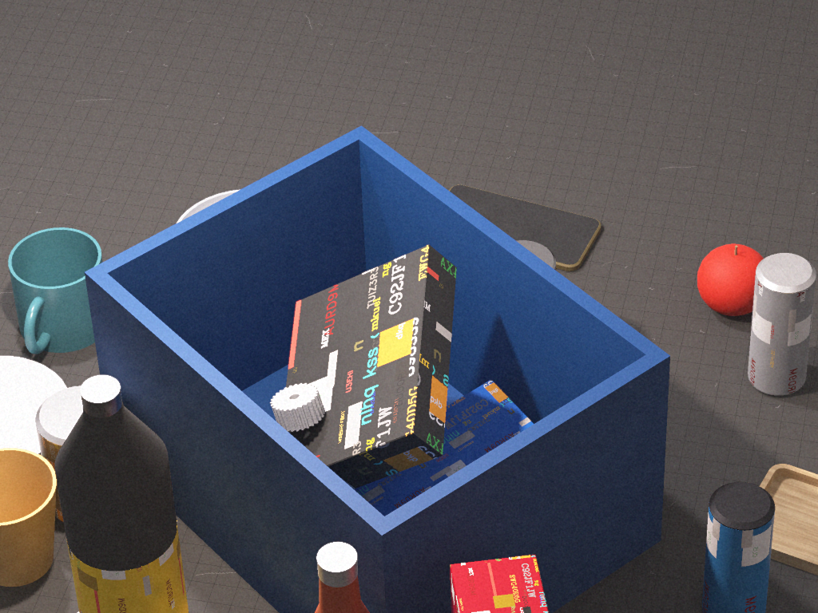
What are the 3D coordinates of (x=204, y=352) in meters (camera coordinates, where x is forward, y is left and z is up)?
(2.343, 0.184, -0.041)

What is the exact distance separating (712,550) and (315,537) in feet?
1.066

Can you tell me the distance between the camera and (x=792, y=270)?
231.1 cm

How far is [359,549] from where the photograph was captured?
2.018m

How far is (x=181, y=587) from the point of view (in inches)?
82.96

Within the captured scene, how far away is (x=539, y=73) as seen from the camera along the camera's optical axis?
275.5 centimetres

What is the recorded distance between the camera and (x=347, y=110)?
271.8 cm

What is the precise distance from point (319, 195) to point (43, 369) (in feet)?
1.015

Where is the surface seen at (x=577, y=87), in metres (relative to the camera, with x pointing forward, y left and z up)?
(2.735, -0.176, 0.230)

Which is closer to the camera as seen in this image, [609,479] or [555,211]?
[609,479]

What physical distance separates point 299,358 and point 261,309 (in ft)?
0.488

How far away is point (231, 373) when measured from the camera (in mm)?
2384

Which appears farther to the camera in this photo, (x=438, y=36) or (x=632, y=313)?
(x=438, y=36)

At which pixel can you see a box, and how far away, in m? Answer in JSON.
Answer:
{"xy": [378, 365], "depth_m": 2.154}

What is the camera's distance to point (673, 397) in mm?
2388

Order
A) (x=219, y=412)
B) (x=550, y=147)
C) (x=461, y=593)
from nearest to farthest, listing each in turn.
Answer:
(x=461, y=593) → (x=219, y=412) → (x=550, y=147)

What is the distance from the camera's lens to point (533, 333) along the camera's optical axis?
2.241 m

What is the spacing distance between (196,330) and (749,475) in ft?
1.662
